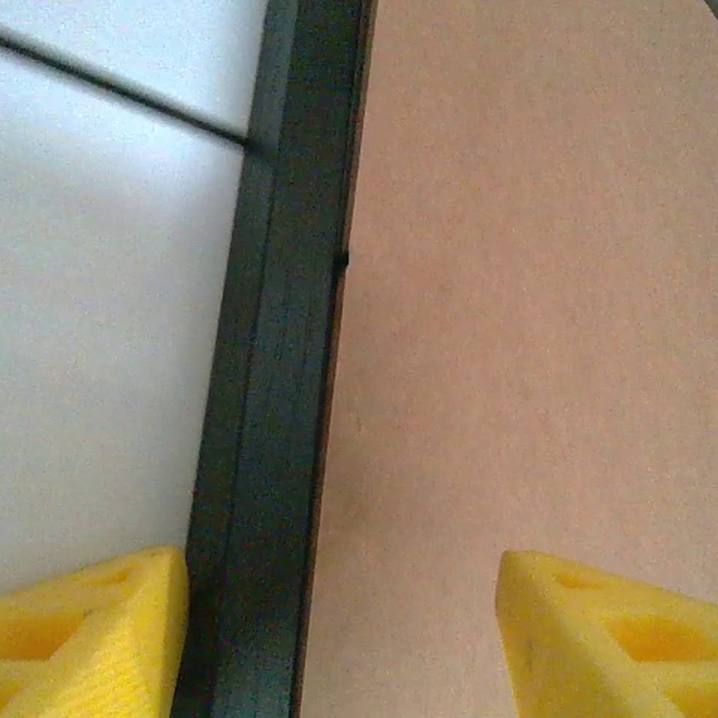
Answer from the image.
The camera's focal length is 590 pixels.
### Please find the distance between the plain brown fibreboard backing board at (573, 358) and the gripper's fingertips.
Roughly 115 millimetres.

